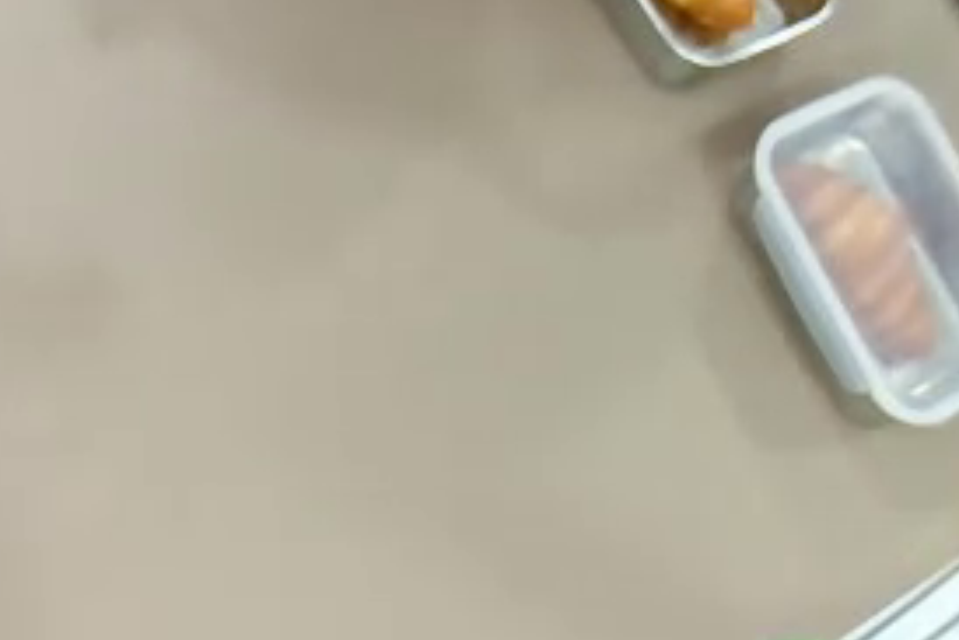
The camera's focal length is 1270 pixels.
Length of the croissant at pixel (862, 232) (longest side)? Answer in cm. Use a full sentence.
The real-world length of the croissant at pixel (862, 232) comes to approximately 13 centimeters.
